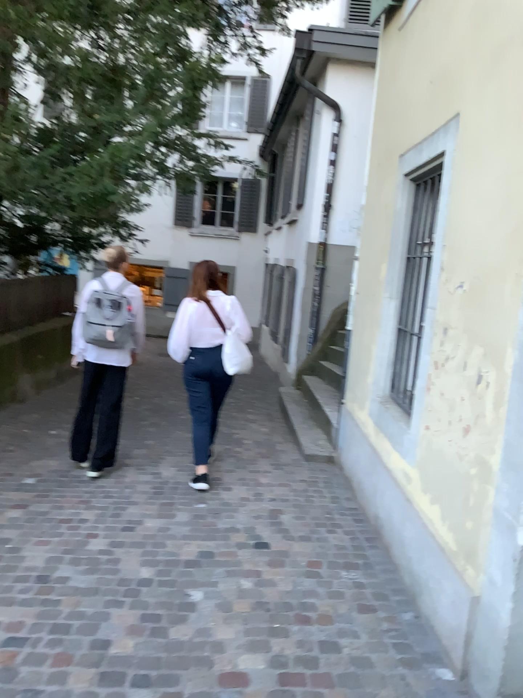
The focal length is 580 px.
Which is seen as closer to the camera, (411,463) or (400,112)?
(411,463)

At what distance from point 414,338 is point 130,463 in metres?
2.52

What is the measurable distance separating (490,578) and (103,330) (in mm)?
3034

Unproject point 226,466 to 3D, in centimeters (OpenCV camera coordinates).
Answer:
(-28, 100, 466)

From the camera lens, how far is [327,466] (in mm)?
4766

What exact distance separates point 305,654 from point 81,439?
2.59 metres

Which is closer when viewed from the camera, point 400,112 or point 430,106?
point 430,106

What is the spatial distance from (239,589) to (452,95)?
8.30 feet

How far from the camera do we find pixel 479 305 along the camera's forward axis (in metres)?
2.27

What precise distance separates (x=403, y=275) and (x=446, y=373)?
1191 mm

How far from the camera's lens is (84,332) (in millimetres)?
4195

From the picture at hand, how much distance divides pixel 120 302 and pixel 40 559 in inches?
74.5

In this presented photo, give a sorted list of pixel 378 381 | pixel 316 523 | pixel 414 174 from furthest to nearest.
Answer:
pixel 378 381
pixel 316 523
pixel 414 174

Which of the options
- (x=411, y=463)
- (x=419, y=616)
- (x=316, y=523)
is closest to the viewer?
(x=419, y=616)

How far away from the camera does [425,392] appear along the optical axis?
2.81 meters

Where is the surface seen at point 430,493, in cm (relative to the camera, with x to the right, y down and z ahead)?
(78, 70, 267)

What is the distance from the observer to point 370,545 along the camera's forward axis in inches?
129

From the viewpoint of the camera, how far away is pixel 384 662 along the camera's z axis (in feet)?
7.48

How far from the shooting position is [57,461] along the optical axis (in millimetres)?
4559

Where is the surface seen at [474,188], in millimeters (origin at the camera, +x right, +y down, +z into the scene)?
(871, -625, 2367)

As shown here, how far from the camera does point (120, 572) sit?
288cm

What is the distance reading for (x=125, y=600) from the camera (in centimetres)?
264
